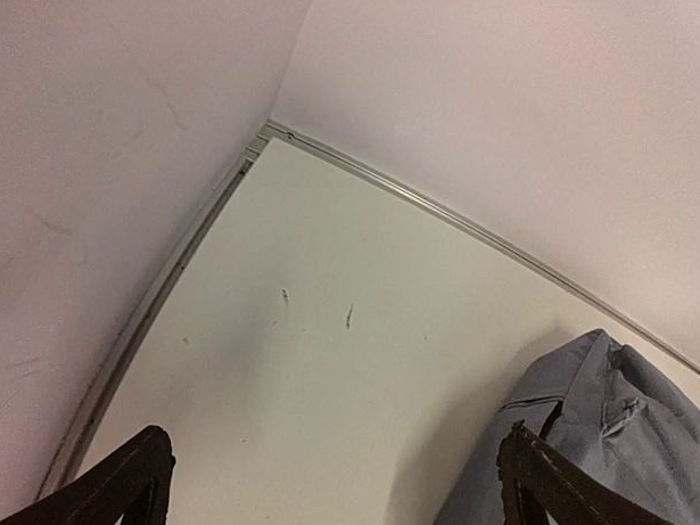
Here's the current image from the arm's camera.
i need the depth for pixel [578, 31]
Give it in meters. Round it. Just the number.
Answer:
0.31
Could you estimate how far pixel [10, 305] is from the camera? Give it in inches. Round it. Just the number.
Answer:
5
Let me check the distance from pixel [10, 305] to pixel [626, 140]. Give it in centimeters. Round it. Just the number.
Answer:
57
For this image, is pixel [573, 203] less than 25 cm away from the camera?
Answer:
no
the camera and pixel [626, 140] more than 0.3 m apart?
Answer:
yes
